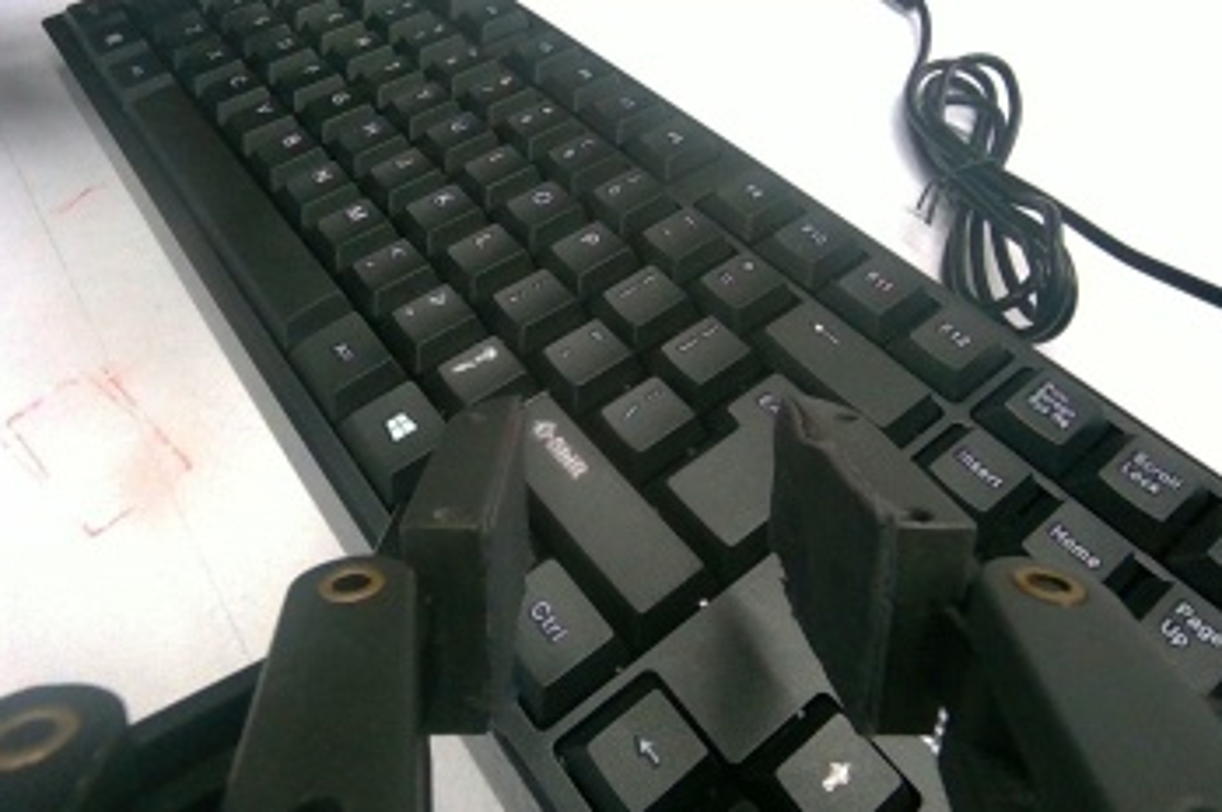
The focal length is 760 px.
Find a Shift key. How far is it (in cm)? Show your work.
Location: (632, 565)
Edges: (558, 555), (633, 487)
Span in the image = √((633 − 558)² + (555 − 487)²) = 101 px
True span ≈ 1.8 cm
Depth = focal length × true span ÷ span in the image = 760 × 1.8 ÷ 101 = 13.5 cm
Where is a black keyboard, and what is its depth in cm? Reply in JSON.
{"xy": [467, 225], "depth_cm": 17.8}
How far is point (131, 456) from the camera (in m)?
0.165
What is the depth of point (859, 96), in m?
0.245
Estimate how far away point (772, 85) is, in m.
0.248
